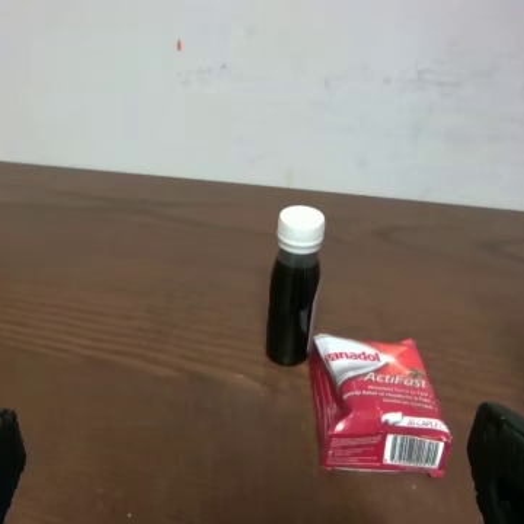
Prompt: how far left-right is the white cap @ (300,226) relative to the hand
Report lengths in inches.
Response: right by 1.6

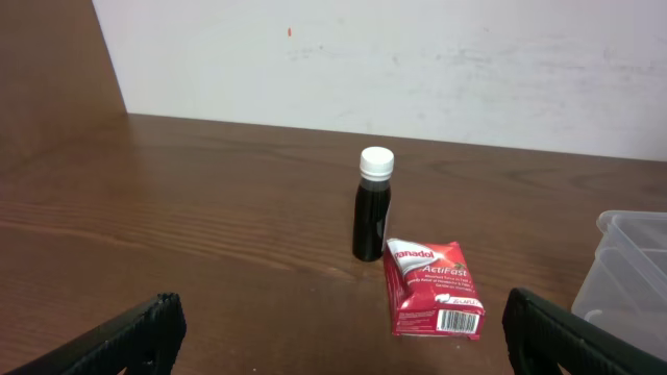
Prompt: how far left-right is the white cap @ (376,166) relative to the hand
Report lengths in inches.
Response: right by 1.4

